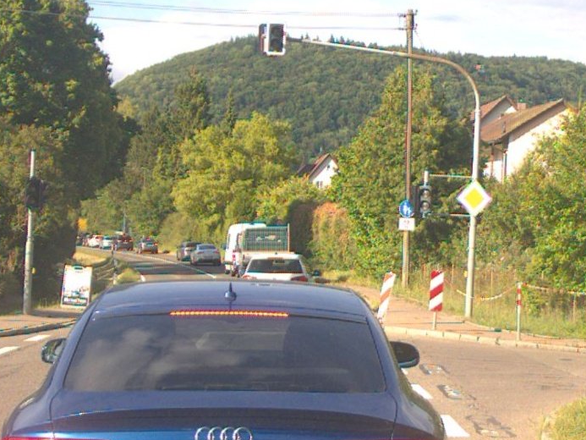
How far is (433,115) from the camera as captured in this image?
5365cm

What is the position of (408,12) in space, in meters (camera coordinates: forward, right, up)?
(51.37, 4.37, 7.44)

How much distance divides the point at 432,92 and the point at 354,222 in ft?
24.1

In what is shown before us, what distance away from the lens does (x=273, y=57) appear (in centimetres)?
3095

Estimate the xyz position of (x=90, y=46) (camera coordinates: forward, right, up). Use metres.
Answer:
(71.80, -10.50, 8.57)

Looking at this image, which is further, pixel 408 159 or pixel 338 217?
pixel 338 217

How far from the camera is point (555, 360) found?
21748 millimetres

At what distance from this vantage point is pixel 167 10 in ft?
160

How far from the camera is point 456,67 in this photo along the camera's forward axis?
31095 mm

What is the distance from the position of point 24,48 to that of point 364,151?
74.0ft

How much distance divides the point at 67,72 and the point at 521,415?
60.3 meters

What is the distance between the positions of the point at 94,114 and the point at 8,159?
2491 centimetres

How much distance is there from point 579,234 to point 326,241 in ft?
149

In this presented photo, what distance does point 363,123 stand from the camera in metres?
54.7

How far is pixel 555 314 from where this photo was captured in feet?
111

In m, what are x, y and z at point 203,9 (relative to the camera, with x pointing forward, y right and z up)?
(48.41, -3.13, 7.05)

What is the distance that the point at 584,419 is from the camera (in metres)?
11.8

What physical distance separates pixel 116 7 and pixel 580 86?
62.1 feet

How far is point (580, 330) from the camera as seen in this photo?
27663mm

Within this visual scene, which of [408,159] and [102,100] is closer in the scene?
[408,159]
